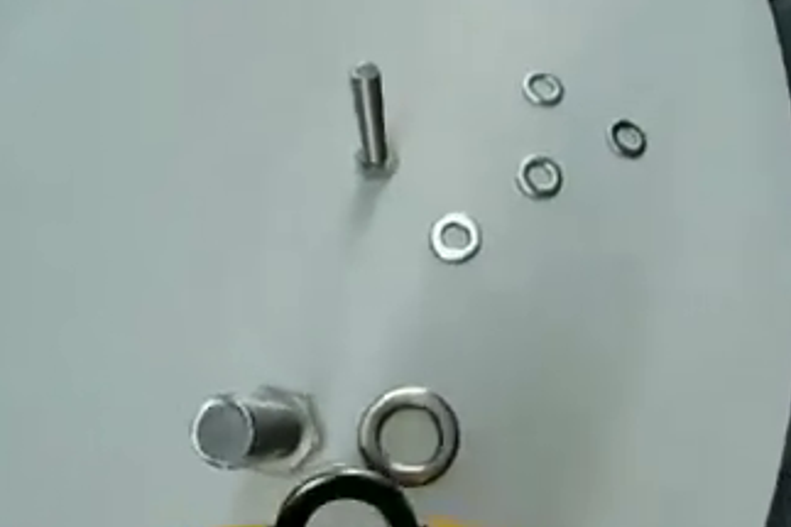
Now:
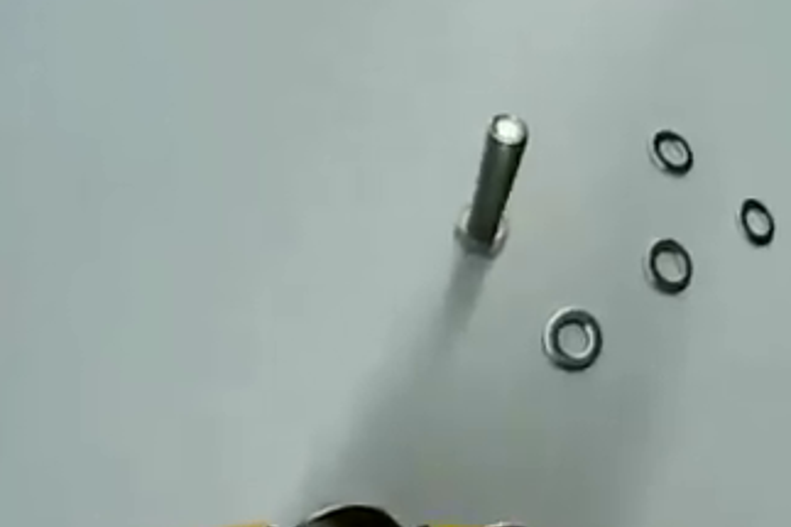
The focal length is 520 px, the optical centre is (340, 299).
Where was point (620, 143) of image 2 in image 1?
[496, 85]
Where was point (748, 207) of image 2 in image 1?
[619, 126]
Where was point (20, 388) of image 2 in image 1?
[18, 324]
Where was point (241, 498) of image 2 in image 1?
[195, 385]
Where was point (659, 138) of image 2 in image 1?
[534, 79]
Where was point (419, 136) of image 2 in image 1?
[326, 95]
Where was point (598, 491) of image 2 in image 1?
[488, 362]
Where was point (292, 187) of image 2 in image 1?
[228, 143]
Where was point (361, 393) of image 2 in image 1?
[285, 292]
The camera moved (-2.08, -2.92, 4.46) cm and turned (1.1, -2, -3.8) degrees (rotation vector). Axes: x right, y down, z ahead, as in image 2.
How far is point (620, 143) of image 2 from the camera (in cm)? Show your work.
Match in image 1: (496, 85)
Lens distortion: too large to triangulate
Depth ≈ 16.8 cm
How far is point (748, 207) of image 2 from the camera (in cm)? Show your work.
Match in image 1: (619, 126)
Lens distortion: too large to triangulate
Depth ≈ 15.4 cm
